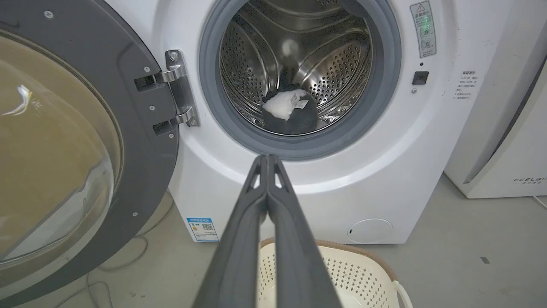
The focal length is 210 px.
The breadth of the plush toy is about 13.5 centimetres.
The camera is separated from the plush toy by 49.6 centimetres.
